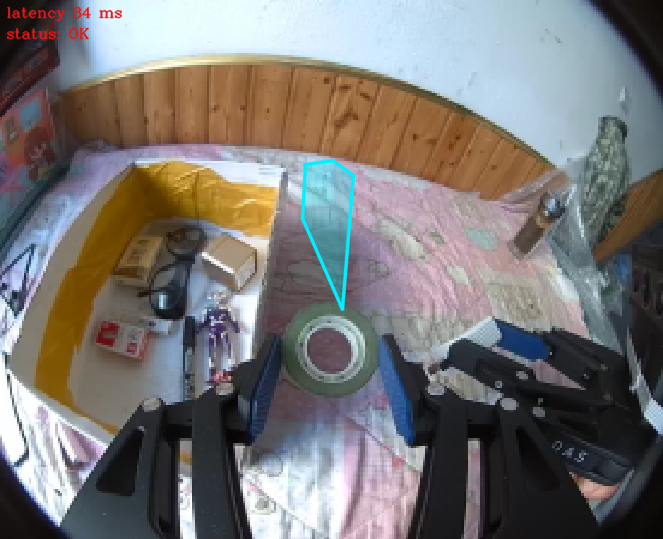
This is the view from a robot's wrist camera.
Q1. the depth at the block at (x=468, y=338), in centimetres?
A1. 13.8 cm.

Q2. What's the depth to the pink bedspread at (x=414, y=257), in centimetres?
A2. 41.2 cm.

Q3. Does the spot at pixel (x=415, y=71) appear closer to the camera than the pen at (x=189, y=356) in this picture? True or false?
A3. false

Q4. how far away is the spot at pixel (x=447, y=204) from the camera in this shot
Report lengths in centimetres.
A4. 56.4 cm.

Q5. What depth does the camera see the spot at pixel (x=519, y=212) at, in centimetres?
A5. It's 65.2 cm away.

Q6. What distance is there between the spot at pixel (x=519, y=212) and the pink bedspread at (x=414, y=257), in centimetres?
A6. Roughly 56.8 cm.

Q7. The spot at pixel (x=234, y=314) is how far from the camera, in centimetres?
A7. It's 28.3 cm away.

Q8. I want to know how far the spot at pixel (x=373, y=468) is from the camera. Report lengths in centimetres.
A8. Close to 20.3 cm.

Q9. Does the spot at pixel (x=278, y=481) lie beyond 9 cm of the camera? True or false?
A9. true

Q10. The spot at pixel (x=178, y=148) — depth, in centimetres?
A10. About 46.2 cm.

